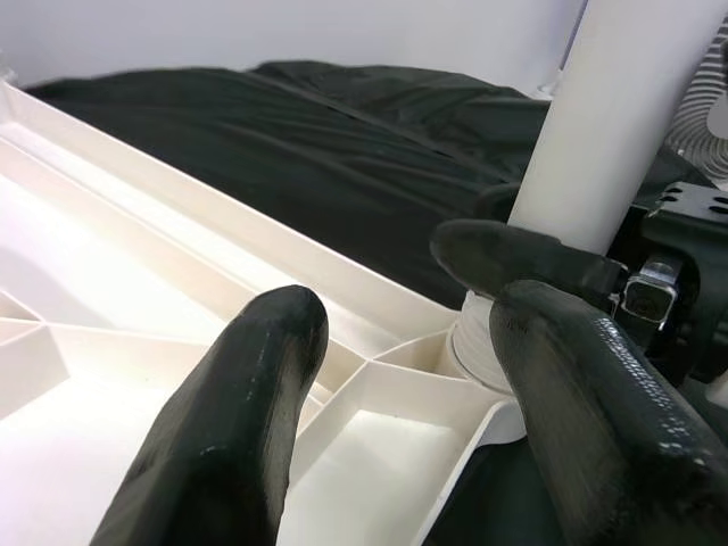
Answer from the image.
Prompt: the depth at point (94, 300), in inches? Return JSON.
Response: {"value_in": 9}

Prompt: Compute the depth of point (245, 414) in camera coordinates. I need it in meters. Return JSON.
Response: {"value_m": 0.06}

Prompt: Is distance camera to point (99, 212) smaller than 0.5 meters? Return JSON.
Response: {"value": true}

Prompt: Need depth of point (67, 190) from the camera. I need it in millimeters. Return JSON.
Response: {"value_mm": 282}

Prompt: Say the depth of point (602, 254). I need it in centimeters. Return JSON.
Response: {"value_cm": 16}

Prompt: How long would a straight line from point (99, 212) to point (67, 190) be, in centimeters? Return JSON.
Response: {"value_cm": 3}

